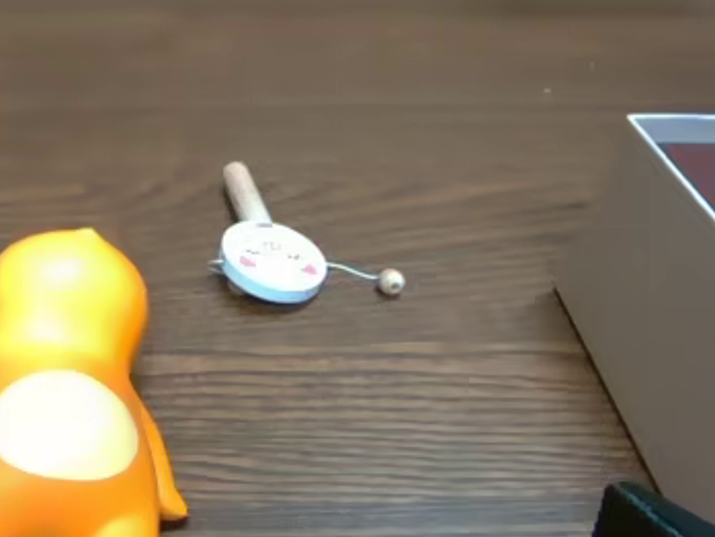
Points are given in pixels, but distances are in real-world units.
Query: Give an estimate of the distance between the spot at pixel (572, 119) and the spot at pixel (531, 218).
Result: about 11.8 centimetres
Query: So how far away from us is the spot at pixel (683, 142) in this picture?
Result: about 27.3 centimetres
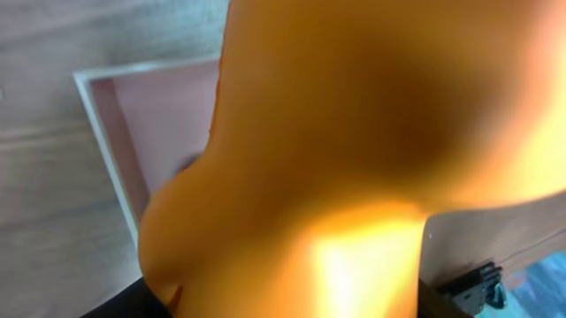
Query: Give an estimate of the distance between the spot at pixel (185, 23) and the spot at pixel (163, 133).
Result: about 9.7 centimetres
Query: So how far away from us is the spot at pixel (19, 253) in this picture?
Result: about 24.6 centimetres
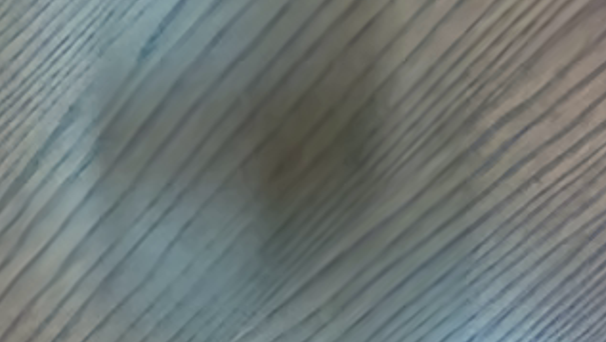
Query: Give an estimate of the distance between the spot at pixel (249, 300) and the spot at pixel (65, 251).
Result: about 8.2 centimetres
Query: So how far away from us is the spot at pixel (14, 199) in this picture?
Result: about 24.8 centimetres
